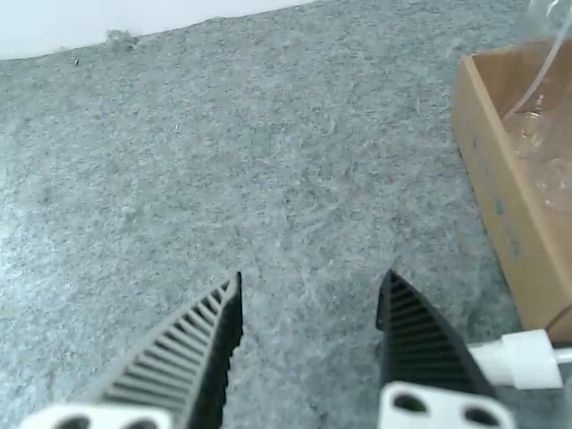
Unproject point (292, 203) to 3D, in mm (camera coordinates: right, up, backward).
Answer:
(5, 10, -283)

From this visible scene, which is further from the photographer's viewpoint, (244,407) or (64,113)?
(64,113)

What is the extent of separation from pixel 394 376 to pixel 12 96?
48.9 cm

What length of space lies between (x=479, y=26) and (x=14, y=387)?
1.499 feet

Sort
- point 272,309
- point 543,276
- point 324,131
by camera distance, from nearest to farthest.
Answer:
point 543,276, point 272,309, point 324,131

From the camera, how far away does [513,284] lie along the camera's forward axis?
8.01 inches

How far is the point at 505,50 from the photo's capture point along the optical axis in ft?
0.842

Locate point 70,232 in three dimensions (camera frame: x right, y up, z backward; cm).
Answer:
(-16.0, -1.1, -30.1)

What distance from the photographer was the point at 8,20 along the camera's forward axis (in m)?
0.474

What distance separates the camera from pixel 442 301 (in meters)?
0.222

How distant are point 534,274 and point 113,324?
0.230 metres

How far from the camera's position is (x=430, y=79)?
33.8 centimetres

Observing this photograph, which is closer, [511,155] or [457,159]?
[511,155]

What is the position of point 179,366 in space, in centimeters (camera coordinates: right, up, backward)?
(-2.3, -3.2, -8.8)

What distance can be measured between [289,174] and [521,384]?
19.2 centimetres

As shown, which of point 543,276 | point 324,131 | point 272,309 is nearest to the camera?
point 543,276

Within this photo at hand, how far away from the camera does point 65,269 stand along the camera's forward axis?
11.10 inches

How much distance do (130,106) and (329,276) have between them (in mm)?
266

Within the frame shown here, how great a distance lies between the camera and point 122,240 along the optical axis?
28.8 cm

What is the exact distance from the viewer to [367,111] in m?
0.328

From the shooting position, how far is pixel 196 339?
96 mm

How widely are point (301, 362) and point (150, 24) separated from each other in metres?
0.441
